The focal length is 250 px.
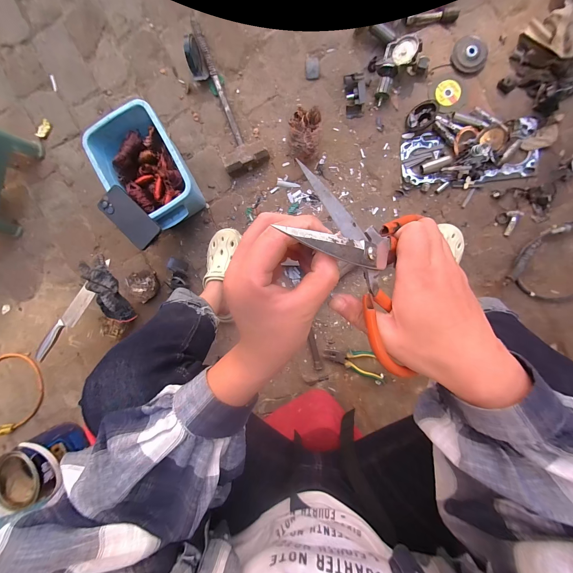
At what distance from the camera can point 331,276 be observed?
172 millimetres

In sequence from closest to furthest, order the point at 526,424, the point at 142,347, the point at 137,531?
the point at 526,424 < the point at 137,531 < the point at 142,347

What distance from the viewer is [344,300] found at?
0.203 meters

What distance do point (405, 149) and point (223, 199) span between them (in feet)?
1.710

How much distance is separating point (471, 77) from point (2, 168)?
4.198 ft

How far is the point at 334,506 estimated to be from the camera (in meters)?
0.367

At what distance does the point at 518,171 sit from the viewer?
628mm

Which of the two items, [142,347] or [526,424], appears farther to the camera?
[142,347]

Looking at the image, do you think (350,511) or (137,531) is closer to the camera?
(137,531)

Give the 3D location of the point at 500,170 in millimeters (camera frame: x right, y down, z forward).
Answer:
(548, -297, 634)

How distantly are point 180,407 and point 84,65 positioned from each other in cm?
102.6

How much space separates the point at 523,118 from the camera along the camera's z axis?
1.989 feet

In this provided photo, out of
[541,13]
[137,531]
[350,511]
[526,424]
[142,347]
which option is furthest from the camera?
[541,13]

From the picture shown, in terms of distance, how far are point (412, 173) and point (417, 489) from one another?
68.6 cm

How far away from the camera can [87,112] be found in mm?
732

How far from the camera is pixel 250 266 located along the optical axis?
163mm

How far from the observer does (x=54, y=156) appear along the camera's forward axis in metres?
0.753

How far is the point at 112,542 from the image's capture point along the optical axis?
0.191 metres

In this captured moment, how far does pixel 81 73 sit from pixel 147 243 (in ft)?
1.940

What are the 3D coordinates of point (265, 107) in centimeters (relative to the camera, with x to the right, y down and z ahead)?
(-6.1, -50.8, 70.3)

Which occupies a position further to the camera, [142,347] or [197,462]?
[142,347]

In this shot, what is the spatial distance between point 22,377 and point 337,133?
127.0 centimetres

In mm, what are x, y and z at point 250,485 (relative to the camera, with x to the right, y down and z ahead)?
(-56, 310, 387)
